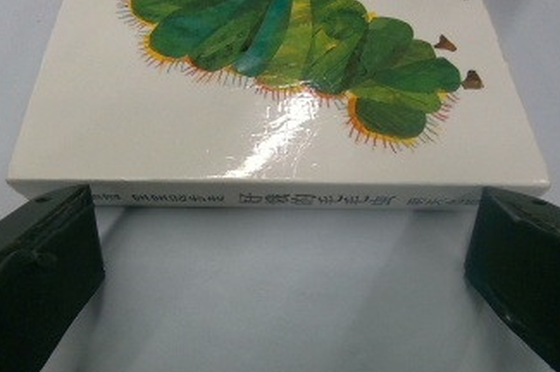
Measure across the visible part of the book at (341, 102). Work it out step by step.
Physical size ~ 12.6 cm
Edges: (30, 102), (519, 102)
Apparent size = 519 - 30 = 489 px
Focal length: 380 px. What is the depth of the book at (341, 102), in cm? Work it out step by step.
Depth = focal length * physical size / apparent size = 380 * 12.6 / 489 = 9.8 cm
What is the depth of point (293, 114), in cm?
9.6
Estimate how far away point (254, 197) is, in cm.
9.5
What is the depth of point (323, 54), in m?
0.104
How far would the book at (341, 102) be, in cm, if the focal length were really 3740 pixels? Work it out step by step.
Depth = focal length * physical size / apparent size = 3740 * 12.6 / 489 = 96.4 cm
